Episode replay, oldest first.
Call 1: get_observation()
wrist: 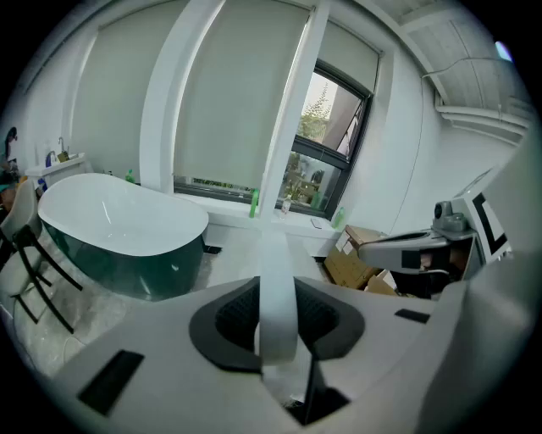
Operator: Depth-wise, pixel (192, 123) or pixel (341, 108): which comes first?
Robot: pixel (192, 123)
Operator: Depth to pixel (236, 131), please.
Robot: around 81.9 centimetres
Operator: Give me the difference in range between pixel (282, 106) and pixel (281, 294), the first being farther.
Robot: around 67.3 centimetres
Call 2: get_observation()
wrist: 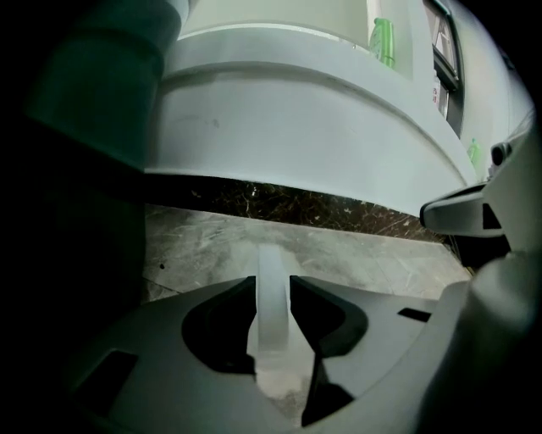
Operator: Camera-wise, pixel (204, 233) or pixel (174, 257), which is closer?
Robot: pixel (174, 257)
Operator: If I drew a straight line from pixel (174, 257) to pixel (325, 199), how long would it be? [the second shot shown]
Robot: around 33.2 centimetres
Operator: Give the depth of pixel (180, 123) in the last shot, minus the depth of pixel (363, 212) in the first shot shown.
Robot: -85.9 centimetres
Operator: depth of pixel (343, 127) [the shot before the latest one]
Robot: around 118.8 centimetres
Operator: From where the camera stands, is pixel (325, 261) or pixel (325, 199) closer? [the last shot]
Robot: pixel (325, 261)
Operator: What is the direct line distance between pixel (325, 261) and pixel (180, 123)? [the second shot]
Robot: around 43.6 centimetres
